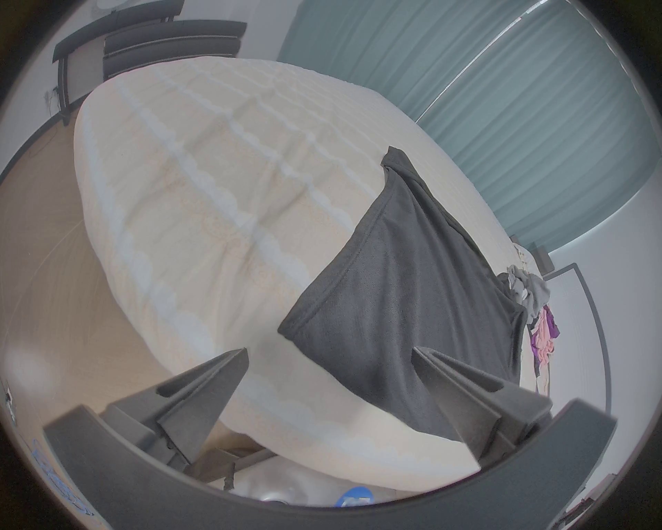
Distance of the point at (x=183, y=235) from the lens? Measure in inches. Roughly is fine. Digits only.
4
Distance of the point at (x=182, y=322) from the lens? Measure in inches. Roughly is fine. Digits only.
3
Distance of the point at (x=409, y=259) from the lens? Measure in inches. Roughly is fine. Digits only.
7
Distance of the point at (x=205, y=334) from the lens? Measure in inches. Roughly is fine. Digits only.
3
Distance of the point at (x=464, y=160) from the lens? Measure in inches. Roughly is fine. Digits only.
43
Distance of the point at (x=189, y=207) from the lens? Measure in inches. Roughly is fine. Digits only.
4
